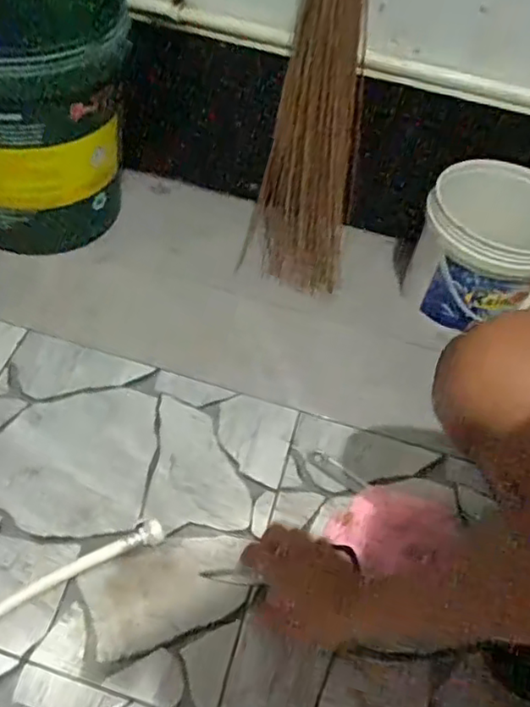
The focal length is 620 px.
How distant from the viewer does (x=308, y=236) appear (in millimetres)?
1026

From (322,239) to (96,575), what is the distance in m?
0.630

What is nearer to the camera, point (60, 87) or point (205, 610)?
point (205, 610)

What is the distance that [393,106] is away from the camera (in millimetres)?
941

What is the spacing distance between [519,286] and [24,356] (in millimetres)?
682

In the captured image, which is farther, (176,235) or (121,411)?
(176,235)

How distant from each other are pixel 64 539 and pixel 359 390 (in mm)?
553

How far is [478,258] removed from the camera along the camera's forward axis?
33.58 inches

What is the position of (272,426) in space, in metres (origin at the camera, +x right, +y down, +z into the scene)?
(0.008, 0.097, 0.810)

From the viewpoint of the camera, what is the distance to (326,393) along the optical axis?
1.064 meters

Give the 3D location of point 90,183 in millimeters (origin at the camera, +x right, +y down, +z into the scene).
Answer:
(-254, -244, 889)

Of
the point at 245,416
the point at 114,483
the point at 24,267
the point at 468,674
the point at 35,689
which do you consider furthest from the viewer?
the point at 24,267

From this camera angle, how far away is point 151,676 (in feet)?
1.997

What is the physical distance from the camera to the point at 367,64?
0.895 metres

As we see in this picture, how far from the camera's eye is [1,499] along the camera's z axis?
2.291 ft

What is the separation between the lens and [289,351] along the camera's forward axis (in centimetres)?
102.9

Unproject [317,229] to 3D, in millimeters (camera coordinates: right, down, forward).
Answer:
(83, -198, 1024)

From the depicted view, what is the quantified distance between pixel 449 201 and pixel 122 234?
1.647 ft

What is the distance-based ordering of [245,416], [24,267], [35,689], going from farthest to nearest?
[24,267], [245,416], [35,689]

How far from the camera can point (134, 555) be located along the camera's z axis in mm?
673

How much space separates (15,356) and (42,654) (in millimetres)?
391

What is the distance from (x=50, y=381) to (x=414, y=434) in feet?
1.618

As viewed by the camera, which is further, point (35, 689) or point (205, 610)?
point (205, 610)
